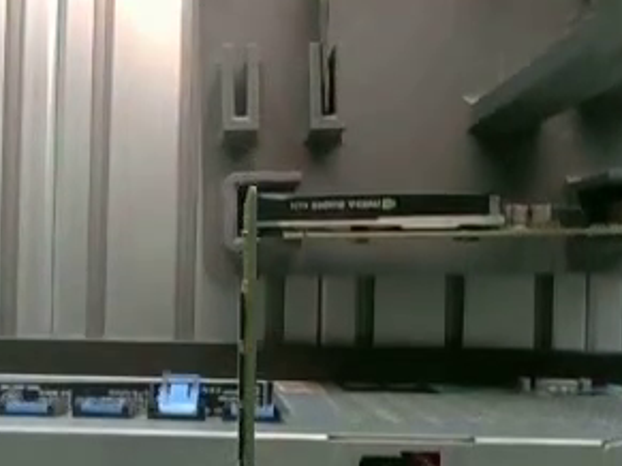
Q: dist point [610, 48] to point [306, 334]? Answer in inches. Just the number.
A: 6.8
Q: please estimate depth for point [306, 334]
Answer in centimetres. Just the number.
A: 37.3
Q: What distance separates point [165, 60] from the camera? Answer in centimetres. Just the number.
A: 37.6
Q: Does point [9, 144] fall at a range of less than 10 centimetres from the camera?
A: no
